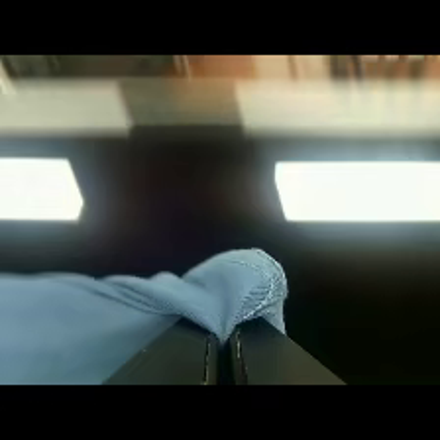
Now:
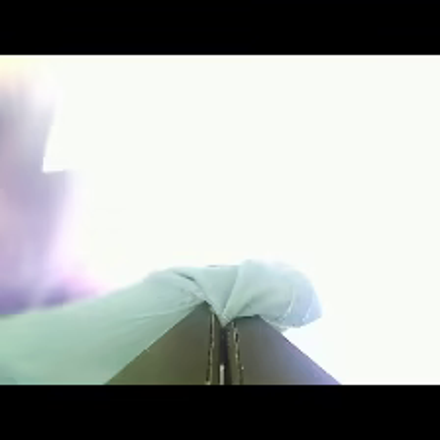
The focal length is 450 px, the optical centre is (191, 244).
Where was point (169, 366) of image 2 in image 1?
on the gripper
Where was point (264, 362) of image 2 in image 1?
on the gripper
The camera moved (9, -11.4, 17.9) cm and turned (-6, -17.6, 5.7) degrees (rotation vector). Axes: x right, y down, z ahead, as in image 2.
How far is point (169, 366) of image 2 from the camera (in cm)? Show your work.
Same point in image 1: it moves with the camera, so can't triangulate
Depth ≈ 10.7 cm
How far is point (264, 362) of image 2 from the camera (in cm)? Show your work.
Same point in image 1: it moves with the camera, so can't triangulate
Depth ≈ 11.2 cm
